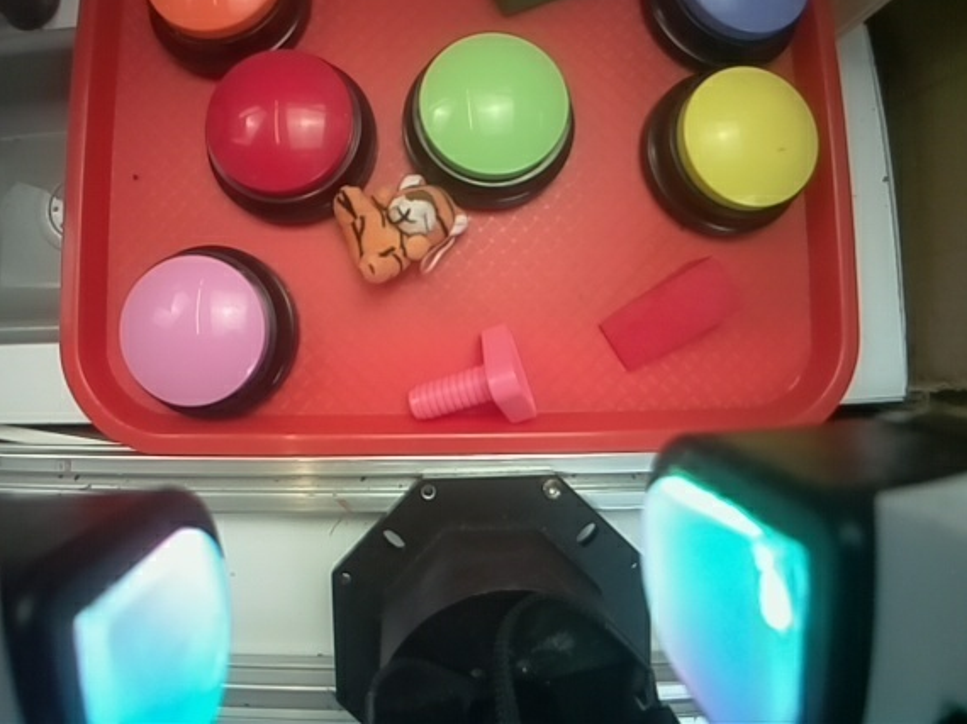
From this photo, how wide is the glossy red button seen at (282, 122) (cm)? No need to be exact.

Around 7 centimetres, I'd say.

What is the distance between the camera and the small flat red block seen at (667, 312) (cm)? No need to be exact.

28 centimetres or so.

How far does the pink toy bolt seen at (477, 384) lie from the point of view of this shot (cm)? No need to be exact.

I'd estimate 26 centimetres.

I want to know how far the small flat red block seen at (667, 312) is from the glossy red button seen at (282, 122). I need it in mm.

Somewhere around 207 millimetres.

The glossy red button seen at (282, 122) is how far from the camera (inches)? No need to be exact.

Somewhere near 10 inches.

